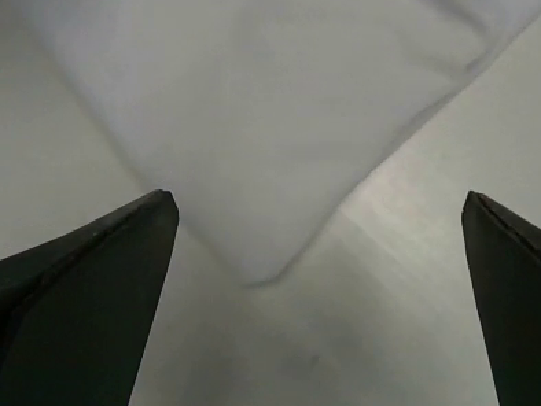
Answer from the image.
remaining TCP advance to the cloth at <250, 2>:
154 mm
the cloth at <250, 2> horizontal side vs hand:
Left
